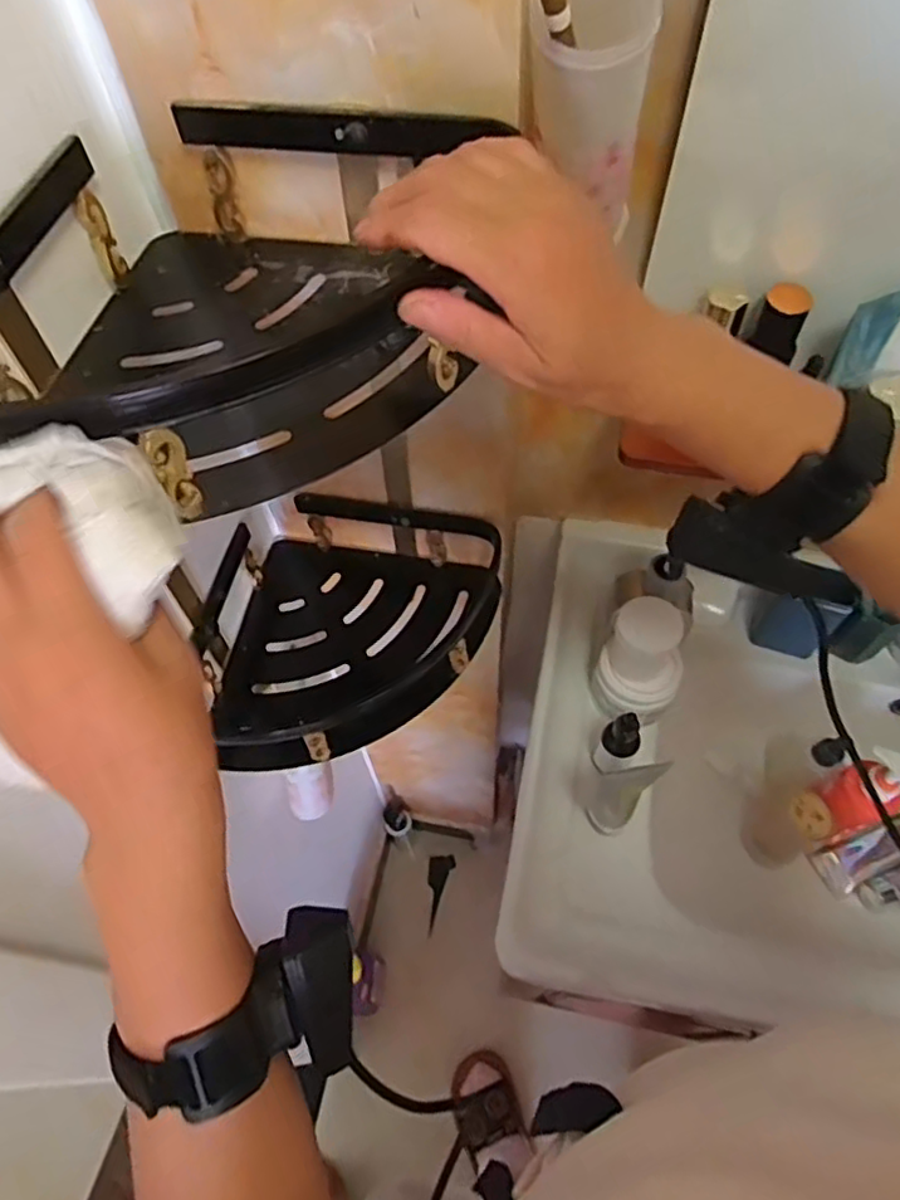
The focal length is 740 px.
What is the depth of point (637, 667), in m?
0.724
